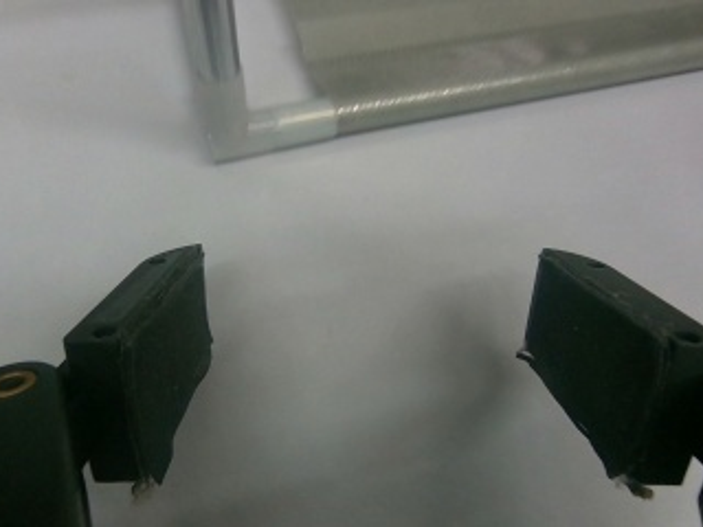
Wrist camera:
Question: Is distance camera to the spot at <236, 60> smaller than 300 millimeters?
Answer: yep

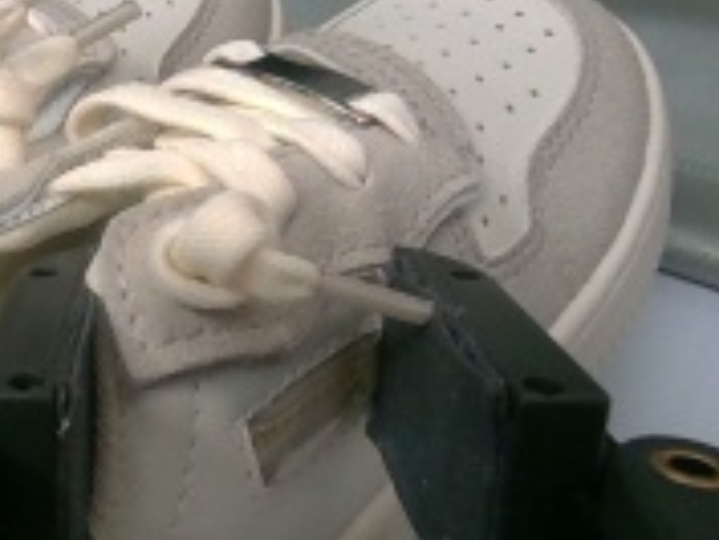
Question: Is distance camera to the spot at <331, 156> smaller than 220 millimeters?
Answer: yep

